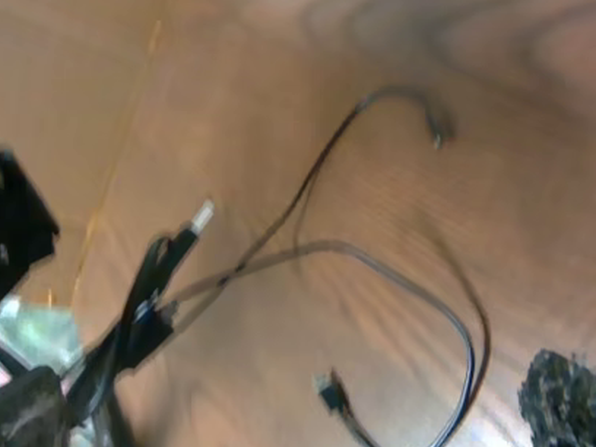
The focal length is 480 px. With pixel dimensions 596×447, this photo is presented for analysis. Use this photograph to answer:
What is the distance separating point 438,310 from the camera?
0.34m

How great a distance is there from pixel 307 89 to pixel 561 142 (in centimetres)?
28.5

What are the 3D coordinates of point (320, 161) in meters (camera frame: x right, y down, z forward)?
(0.022, -0.062, 0.479)

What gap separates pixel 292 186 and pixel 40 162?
675 millimetres

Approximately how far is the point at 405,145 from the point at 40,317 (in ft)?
3.25

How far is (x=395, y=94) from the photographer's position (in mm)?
419

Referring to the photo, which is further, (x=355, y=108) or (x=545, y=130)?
(x=355, y=108)

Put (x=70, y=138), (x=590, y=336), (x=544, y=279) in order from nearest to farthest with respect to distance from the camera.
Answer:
(x=590, y=336)
(x=544, y=279)
(x=70, y=138)

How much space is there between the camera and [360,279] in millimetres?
407

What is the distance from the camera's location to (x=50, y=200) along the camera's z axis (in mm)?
973

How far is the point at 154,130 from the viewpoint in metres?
0.86

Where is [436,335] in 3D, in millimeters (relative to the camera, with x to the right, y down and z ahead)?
(98, 80, 340)

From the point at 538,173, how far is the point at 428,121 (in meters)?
0.10

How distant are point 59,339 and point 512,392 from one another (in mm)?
1070

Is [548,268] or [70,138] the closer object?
[548,268]

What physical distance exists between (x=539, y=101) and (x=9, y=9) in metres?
0.88

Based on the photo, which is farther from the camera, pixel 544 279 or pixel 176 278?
pixel 176 278

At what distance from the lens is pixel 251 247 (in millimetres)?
542

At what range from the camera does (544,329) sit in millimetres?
286

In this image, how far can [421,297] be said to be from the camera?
1.166 feet

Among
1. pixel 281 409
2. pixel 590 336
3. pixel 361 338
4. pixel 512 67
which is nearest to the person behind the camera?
pixel 590 336

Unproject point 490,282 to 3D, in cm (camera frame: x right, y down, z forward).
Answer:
(12.7, 4.0, 31.8)

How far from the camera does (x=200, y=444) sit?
0.55 meters
